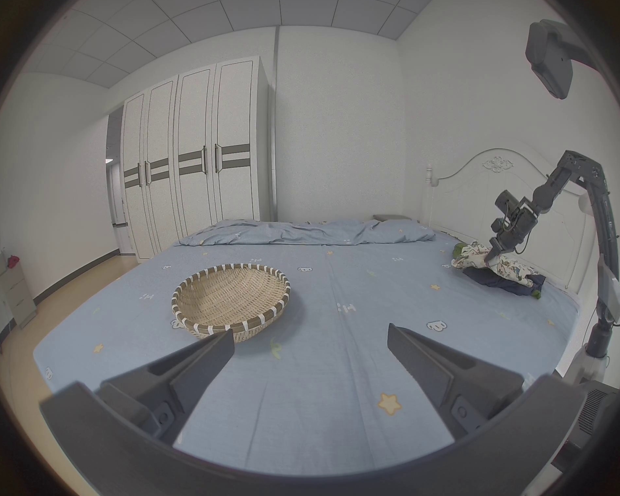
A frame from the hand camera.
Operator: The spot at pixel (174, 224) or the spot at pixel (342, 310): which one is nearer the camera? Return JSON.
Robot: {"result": "spot at pixel (342, 310)"}
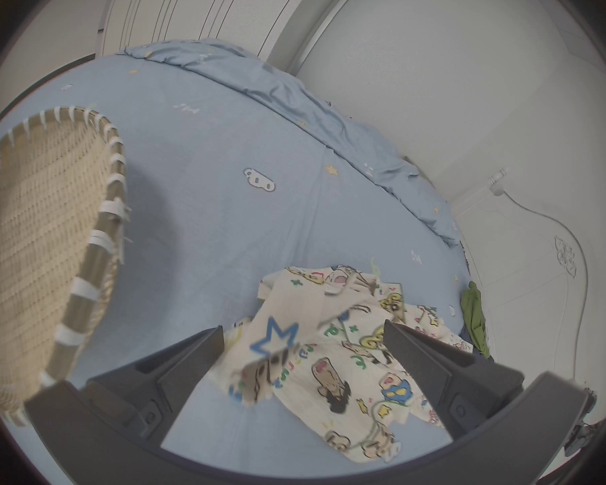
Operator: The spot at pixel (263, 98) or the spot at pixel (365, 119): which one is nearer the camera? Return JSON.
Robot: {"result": "spot at pixel (263, 98)"}
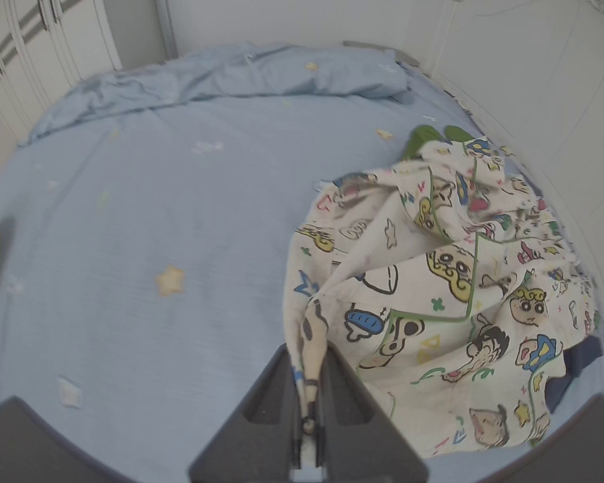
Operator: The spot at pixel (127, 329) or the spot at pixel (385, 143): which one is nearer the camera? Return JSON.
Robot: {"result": "spot at pixel (127, 329)"}
